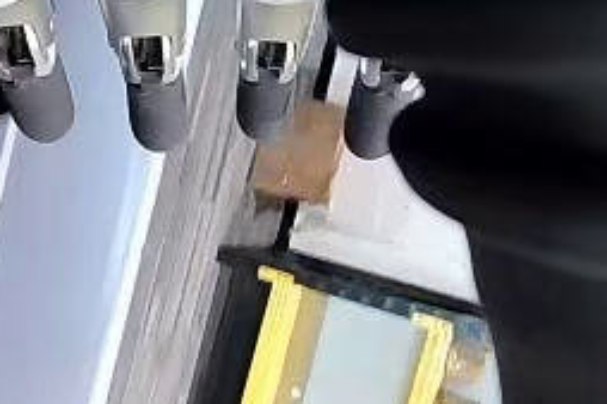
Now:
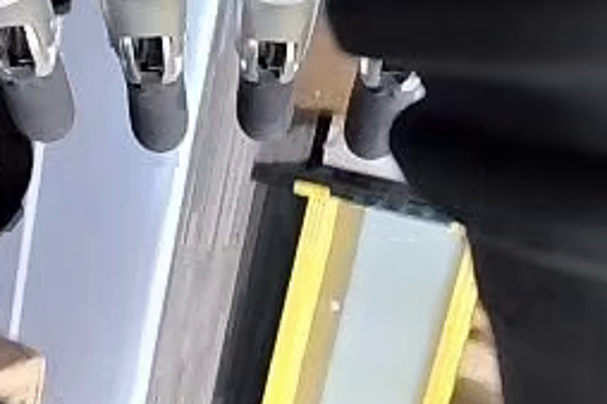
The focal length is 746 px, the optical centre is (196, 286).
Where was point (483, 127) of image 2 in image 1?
on the gripper
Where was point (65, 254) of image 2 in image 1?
out of view
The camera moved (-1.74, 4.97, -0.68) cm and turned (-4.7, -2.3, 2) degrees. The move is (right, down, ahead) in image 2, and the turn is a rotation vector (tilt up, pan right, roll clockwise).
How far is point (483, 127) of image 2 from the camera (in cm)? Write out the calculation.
In image 1: it moves with the camera, so can't triangulate
Depth by eye ~ 6.1 cm
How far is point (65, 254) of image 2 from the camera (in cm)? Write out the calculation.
In image 1: out of view, so can't triangulate
Depth by eye ~ 43.8 cm
